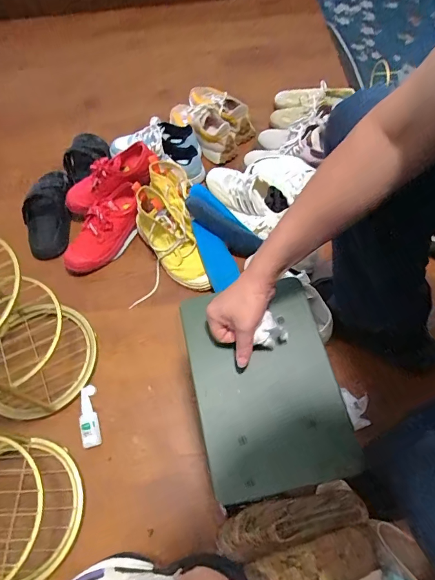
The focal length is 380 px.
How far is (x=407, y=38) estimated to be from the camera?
1.206 meters

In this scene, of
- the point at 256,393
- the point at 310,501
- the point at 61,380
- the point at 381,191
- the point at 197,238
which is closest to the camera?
the point at 381,191

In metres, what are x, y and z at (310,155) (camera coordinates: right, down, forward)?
(0.228, -0.328, 0.935)

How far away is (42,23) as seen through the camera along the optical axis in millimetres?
1288

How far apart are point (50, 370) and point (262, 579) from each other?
22.03 inches

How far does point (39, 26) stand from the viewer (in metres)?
1.333

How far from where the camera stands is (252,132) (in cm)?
107.1

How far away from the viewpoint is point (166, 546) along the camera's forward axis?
2.215 feet

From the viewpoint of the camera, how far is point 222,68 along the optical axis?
1.367m

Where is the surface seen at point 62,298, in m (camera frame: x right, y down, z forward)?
(-0.361, 0.020, 0.878)

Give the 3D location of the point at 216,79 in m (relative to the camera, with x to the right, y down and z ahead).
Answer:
(-0.004, -0.752, 1.368)

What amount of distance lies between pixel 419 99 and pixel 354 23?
1.176 meters

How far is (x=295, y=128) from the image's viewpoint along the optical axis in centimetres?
93.1

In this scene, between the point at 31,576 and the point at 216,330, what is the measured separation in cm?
54.6

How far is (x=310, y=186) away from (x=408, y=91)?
0.131 m

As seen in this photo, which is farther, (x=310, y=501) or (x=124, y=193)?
(x=124, y=193)

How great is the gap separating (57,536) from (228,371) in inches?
18.02

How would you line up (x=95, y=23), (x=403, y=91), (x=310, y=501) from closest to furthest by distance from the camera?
(x=403, y=91) → (x=310, y=501) → (x=95, y=23)

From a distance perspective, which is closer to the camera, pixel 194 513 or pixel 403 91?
pixel 403 91

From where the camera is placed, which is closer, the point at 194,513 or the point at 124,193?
the point at 194,513

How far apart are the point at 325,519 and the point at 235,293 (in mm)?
402

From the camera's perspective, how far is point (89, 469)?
0.729 meters

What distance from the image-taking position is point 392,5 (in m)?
1.284
